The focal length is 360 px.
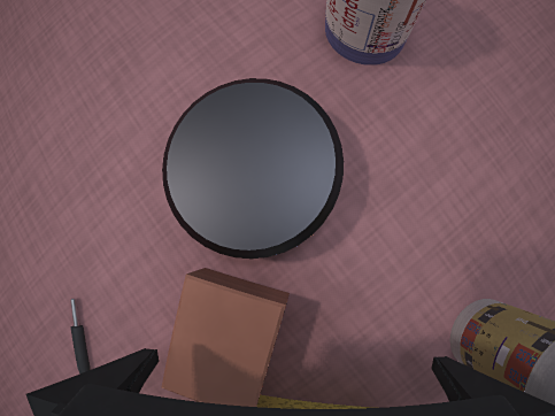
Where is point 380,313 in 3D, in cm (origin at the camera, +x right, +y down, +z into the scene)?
(5.5, 5.6, 18.1)

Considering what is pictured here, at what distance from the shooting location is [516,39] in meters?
0.184

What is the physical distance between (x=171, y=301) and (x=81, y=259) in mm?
66

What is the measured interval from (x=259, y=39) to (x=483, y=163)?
0.492ft

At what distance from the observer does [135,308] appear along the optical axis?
0.193m

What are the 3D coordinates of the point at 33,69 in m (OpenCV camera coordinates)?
(-0.184, -0.105, 0.213)

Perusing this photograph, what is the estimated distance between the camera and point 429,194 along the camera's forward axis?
18.3 cm

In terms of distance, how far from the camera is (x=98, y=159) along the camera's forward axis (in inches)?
7.94

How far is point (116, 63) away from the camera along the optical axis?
206mm

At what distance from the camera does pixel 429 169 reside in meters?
0.184

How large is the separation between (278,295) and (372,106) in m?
0.114

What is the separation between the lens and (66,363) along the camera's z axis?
195 millimetres

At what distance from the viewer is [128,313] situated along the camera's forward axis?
7.61 inches
